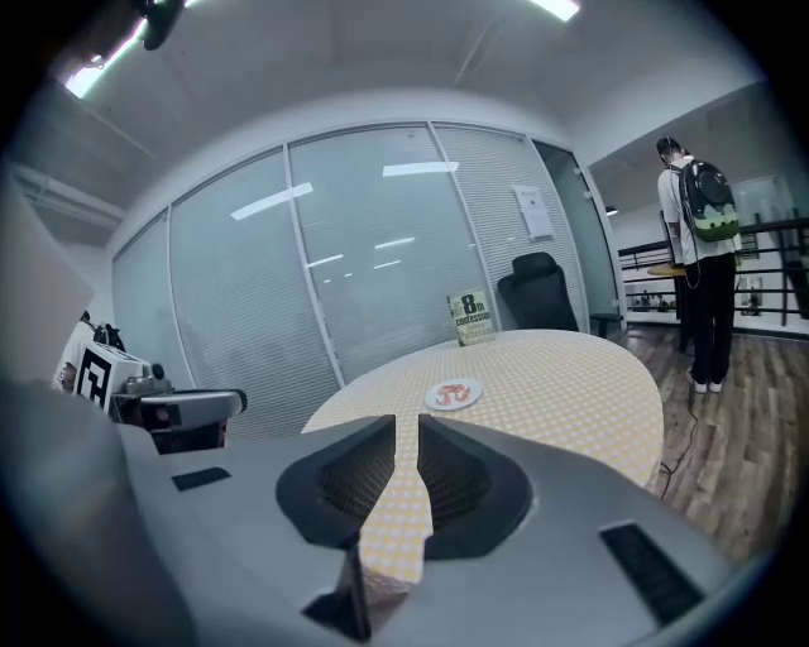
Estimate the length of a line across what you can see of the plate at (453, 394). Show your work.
Actual size ≈ 15.3 cm
Edge pixels: (424, 399), (482, 389)
Size in pixels = √((482 - 424)² + (399 - 389)²) = 59 px
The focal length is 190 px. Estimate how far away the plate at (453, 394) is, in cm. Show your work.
Distance = focal length × actual size / size in pixels = 190 × 15.3 / 59 = 49.3 cm
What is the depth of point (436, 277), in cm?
116.9
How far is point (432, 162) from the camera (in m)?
1.132
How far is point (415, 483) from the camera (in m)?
0.249
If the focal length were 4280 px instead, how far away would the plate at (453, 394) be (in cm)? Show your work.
Distance = focal length × actual size / size in pixels = 4280 × 15.3 / 59 = 1109.9 cm
